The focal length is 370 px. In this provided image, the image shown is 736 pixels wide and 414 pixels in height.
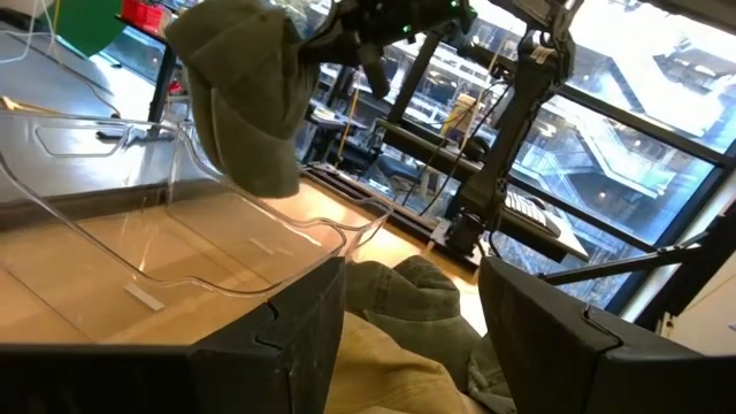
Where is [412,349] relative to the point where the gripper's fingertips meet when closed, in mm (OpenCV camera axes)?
(33, 128, 285)

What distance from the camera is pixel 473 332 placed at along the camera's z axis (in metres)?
0.427

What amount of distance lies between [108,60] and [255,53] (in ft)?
14.380

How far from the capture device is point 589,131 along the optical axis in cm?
300.3

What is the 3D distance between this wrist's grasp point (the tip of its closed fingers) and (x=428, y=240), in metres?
0.675

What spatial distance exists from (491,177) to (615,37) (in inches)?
115.61

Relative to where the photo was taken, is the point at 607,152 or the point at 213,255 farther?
the point at 607,152

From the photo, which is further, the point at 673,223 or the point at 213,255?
the point at 673,223

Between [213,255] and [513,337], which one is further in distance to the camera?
[213,255]

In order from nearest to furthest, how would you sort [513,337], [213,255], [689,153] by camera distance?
1. [513,337]
2. [213,255]
3. [689,153]

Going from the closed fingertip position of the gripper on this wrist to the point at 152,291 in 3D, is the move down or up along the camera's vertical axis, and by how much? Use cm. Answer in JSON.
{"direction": "down", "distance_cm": 5.3}

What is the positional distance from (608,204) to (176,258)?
3.465 metres

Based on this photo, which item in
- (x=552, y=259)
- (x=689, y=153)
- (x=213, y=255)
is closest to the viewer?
(x=213, y=255)

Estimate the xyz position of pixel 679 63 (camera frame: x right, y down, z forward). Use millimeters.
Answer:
(2289, -1093, 2736)

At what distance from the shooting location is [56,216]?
0.358 m

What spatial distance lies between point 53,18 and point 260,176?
15.109ft

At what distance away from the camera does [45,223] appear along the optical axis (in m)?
0.347

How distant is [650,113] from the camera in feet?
9.400

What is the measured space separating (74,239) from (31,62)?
4.077 m

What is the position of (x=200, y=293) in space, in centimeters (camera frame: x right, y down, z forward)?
(-16.4, 8.0, 35.7)

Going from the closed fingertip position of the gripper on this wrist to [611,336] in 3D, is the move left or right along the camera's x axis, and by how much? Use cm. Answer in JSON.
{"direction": "right", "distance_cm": 2.9}

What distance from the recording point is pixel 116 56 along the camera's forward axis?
3.682 meters

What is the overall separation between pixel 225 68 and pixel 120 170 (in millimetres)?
171

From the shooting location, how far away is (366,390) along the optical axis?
0.283m

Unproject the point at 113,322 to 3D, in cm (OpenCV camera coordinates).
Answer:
(-20.0, 8.7, 28.6)

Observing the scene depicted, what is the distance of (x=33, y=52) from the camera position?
11.255ft

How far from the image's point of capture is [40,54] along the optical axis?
3486 millimetres
